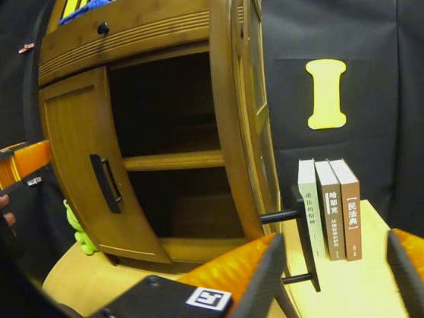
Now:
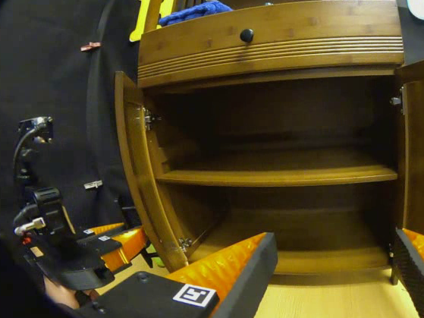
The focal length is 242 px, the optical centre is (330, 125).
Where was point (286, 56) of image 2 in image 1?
[133, 42]
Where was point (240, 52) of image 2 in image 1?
[100, 44]
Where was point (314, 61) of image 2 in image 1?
[153, 44]
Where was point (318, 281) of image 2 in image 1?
hidden
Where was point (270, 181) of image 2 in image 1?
[133, 166]
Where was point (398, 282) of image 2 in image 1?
[292, 276]
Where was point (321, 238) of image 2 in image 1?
[217, 226]
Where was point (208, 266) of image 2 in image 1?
on the gripper
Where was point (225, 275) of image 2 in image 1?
on the gripper
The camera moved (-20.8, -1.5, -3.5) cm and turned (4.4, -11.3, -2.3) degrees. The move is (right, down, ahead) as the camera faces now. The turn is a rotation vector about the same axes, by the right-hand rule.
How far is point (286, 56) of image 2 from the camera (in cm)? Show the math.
Match in image 1: (133, 42)
Lens distortion: too large to triangulate
Depth by eye ≈ 42.3 cm
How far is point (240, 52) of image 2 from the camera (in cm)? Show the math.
Match in image 1: (100, 44)
Lens distortion: too large to triangulate
Depth by eye ≈ 41.7 cm
